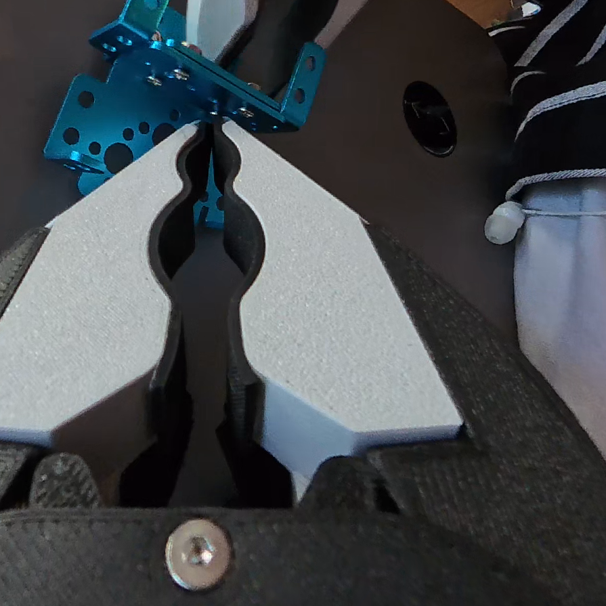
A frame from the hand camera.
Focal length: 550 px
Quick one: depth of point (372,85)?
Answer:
About 0.220 m.
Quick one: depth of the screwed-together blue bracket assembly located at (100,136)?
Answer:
About 0.130 m.
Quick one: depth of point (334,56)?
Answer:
About 0.207 m.
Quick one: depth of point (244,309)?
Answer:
About 0.082 m.
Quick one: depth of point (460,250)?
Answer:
About 0.242 m.
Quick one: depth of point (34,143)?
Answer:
About 0.127 m.
